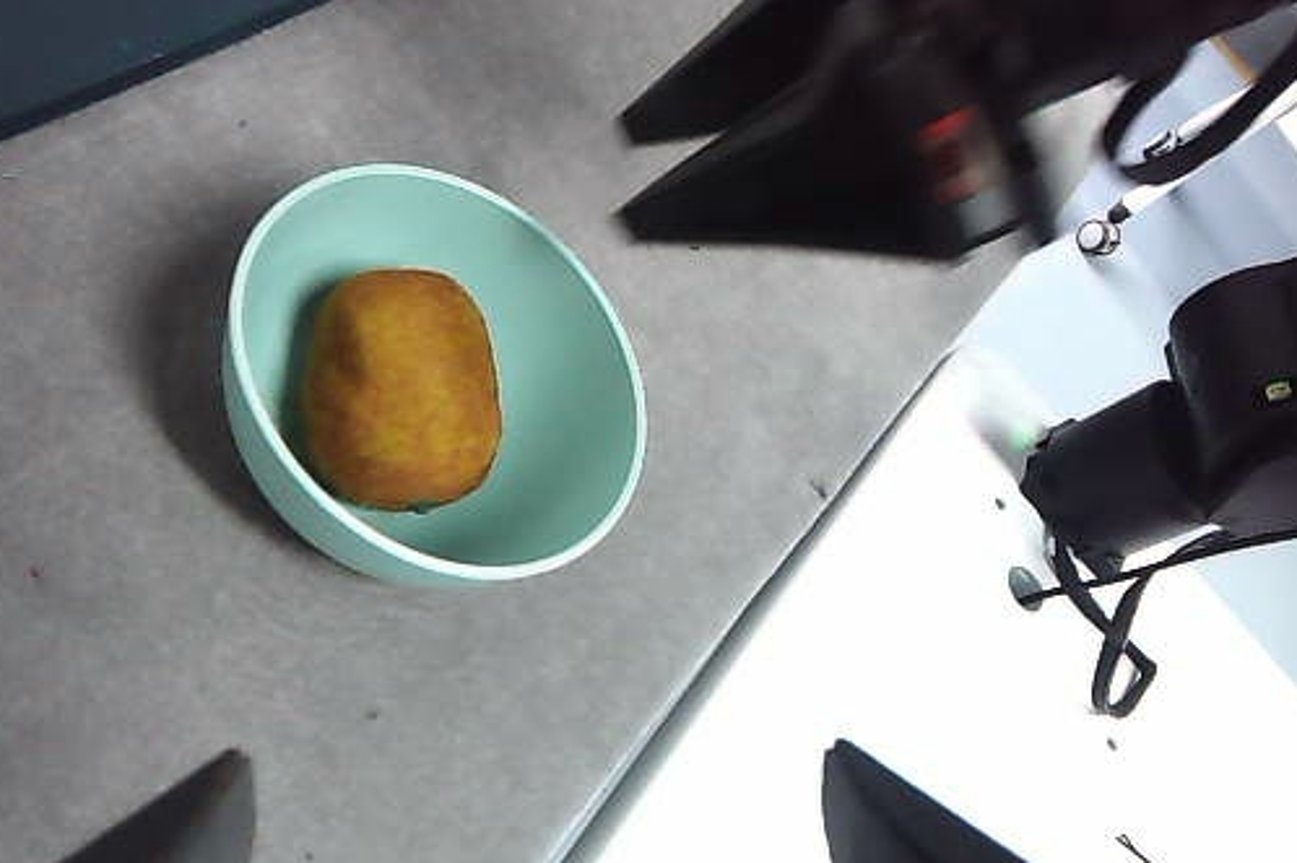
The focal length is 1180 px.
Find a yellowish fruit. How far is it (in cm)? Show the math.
Position in the image: (401, 386)
Opposite edges: (398, 269), (398, 510)
Apparent size = 510 - 269 = 241 px
Actual size ≈ 6.7 cm
Distance from the camera = focal length · actual size / apparent size = 1180 · 6.7 / 241 = 32.8 cm
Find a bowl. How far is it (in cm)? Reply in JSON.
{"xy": [575, 391], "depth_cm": 35.9}
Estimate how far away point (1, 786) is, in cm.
26.8
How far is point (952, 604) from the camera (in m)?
0.460
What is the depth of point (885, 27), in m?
0.262
